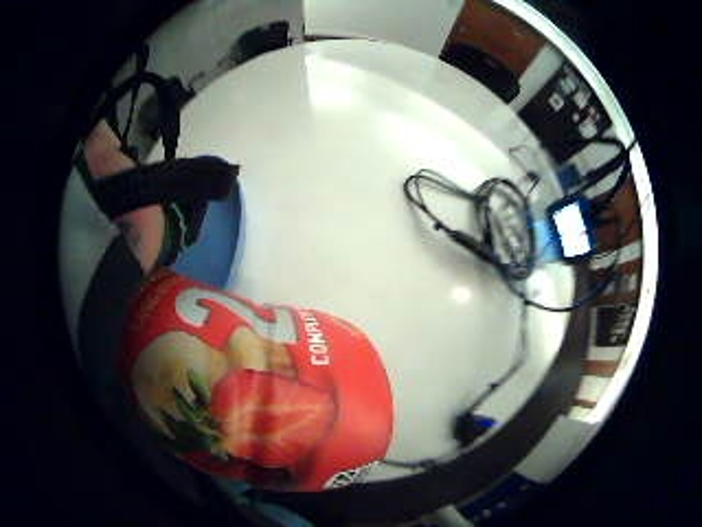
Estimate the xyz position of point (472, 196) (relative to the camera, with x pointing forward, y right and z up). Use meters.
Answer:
(0.183, 0.154, 0.076)

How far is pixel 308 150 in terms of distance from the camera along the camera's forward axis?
0.588 ft

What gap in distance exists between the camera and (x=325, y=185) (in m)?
0.172

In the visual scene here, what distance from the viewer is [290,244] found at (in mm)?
157

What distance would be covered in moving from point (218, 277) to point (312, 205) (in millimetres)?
121

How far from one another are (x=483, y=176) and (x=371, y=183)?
0.603 feet

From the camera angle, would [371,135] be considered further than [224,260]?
Yes

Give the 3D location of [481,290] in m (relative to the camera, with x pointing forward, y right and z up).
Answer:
(0.169, 0.153, -0.045)

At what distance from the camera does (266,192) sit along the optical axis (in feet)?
0.542

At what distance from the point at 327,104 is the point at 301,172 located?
0.483ft

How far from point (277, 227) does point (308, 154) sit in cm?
9.8

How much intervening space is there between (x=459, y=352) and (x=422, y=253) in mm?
126

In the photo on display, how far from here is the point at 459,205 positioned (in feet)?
0.606

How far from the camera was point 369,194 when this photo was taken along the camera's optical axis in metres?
0.174

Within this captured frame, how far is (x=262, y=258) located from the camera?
0.152 metres

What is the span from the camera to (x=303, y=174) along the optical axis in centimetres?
17.2

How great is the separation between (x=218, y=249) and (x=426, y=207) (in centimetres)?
22.4

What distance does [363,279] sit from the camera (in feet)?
0.514

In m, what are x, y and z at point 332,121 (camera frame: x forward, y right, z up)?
(0.193, -0.034, 0.187)

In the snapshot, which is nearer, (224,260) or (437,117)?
(224,260)
